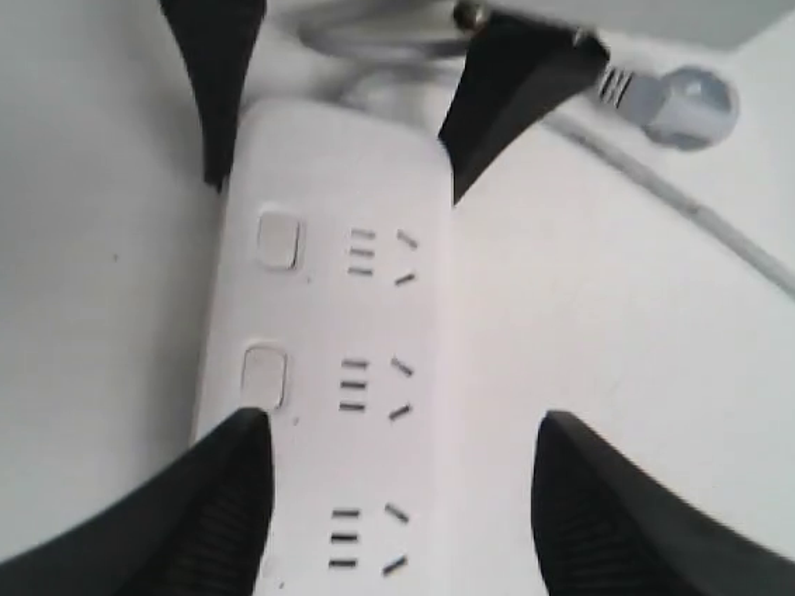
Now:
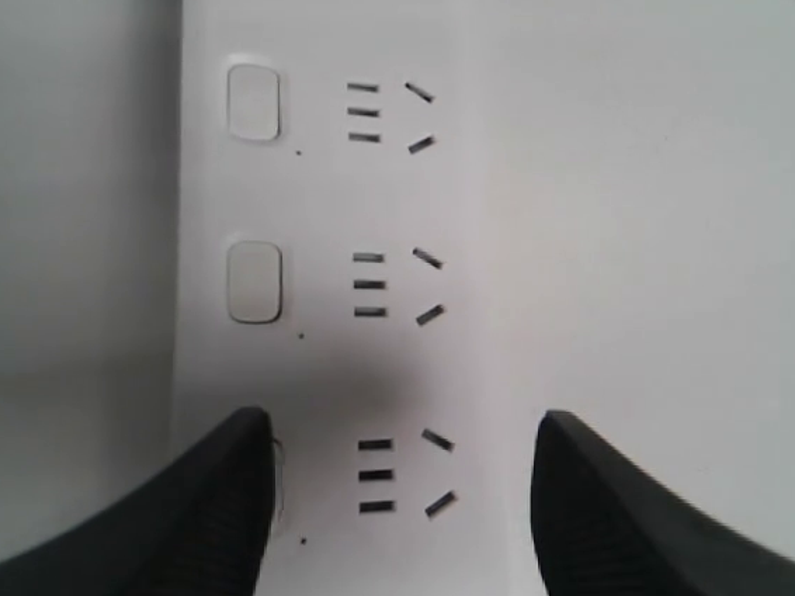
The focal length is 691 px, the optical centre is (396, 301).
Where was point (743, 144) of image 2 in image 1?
[689, 382]
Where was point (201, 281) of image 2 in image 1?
hidden
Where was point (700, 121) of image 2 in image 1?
[651, 361]
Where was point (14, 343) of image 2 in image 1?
hidden
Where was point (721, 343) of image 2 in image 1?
hidden
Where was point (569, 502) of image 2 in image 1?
on the gripper
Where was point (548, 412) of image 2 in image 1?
on the gripper
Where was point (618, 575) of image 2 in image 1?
on the gripper
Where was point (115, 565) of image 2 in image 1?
on the gripper
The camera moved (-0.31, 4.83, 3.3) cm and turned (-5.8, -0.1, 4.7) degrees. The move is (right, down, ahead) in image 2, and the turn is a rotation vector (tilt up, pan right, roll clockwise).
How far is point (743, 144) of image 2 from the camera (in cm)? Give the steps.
In image 1: (689, 382)
Lens distortion: small
Corrected for the turn = (689, 382) rotated by (5.8, 0.1, -4.7) degrees = (692, 288)
Parallax in y = 288 − 144 = 144 px
Pixels from centre = 288 − 301 = -13 px
Depth = (focal length × move down − pixels from centre × move ahead) ÷ parallax = (691 × 4.83 − (-13) × 3.3) ÷ 144 = (3337.53 − (-42.9)) ÷ 144 = 3380.43 ÷ 144 = 23.5 cm
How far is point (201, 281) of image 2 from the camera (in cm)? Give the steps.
In image 1: hidden, so can't triangulate
Depth ≈ 15.0 cm
